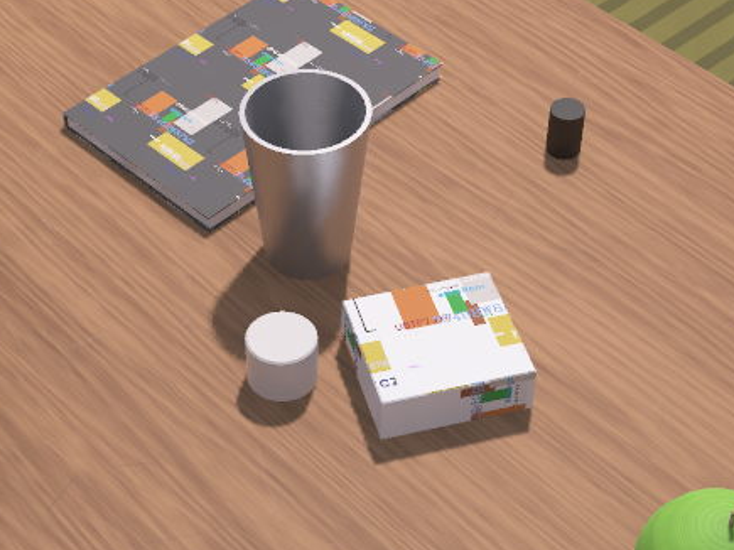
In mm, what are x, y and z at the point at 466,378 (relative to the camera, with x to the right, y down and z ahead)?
(50, 52, 875)

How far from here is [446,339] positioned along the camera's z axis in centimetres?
89.4

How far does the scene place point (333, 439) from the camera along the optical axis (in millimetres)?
884

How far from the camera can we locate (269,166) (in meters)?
0.90

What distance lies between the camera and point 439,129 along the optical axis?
1.05 m

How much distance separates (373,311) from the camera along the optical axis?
2.977 feet

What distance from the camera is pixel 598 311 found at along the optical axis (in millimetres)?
949

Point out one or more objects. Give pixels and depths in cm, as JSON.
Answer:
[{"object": "cup", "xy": [306, 181], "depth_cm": 90.0}, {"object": "book", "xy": [208, 78], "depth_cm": 107.0}]

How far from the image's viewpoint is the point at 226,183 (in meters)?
1.00

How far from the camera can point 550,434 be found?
2.914ft
